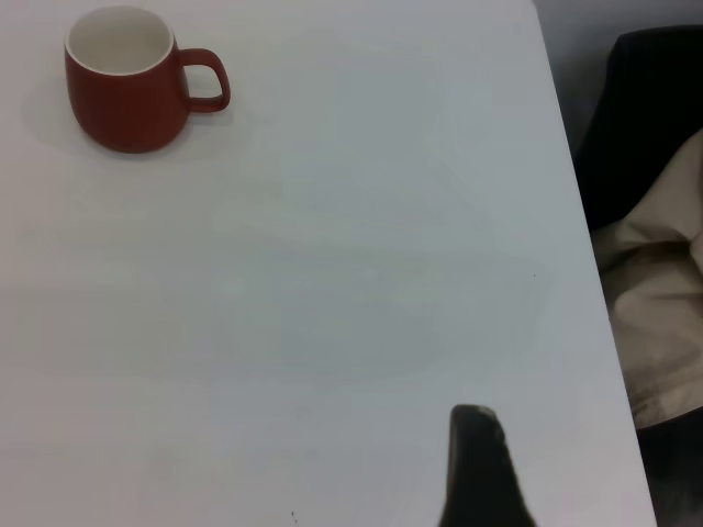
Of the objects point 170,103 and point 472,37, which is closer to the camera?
point 170,103

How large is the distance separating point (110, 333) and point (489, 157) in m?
0.346

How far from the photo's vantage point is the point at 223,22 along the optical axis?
0.623 metres

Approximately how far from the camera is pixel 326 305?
1.624ft

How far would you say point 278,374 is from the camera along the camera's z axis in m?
0.463

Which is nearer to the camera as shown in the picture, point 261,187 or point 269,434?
point 269,434

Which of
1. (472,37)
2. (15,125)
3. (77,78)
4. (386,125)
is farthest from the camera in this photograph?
(472,37)

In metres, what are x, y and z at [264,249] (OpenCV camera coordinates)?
(-0.062, -0.015, 0.510)

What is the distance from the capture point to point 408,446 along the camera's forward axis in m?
0.453

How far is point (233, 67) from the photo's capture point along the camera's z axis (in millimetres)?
597

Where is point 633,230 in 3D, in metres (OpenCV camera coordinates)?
(0.316, -0.043, 0.741)

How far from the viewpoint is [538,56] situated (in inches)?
26.11

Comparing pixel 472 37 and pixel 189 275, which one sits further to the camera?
pixel 472 37

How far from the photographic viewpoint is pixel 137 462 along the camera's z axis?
421 millimetres

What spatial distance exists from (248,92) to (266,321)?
220 mm

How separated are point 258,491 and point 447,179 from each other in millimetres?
299

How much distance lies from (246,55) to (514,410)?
1.257ft

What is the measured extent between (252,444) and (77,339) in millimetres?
138

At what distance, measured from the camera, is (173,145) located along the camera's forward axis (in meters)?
0.545

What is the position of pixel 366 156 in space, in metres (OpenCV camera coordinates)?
(0.018, -0.097, 0.571)

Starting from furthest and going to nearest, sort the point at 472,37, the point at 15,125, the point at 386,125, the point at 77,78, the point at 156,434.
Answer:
the point at 472,37 > the point at 386,125 > the point at 15,125 > the point at 77,78 > the point at 156,434

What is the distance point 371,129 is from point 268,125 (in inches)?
3.55

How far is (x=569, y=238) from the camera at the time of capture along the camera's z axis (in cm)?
56.2
